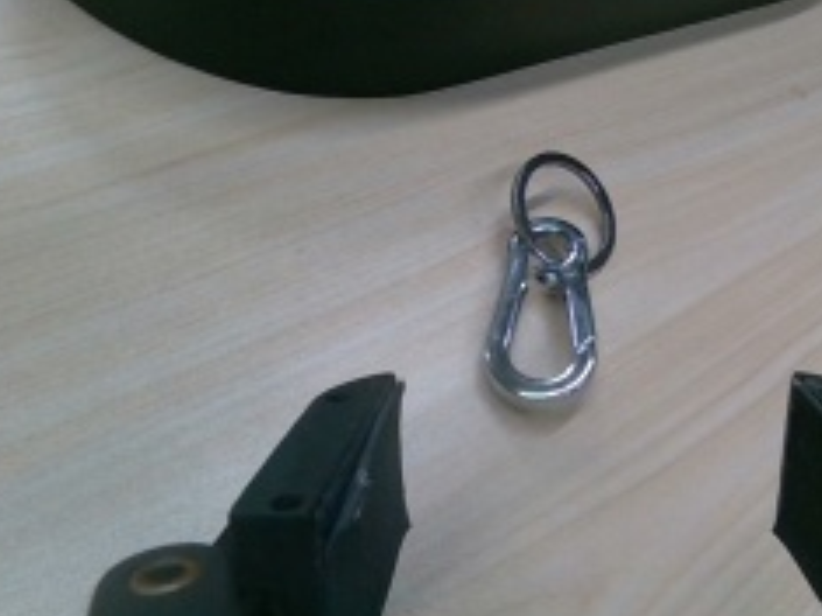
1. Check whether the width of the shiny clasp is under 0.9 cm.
no
